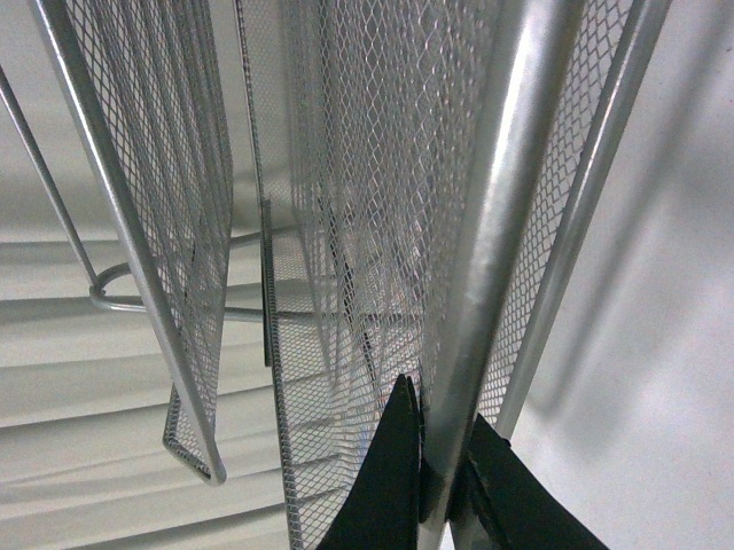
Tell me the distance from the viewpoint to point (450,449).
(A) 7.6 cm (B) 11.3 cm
A
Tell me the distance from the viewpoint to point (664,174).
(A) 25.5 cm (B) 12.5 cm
B
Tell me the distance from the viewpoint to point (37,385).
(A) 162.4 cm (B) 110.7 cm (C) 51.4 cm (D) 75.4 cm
C
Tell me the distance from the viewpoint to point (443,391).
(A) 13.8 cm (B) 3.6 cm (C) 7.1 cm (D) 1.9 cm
C
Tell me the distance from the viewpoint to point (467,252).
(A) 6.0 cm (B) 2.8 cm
A
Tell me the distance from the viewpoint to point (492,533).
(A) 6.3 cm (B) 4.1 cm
A
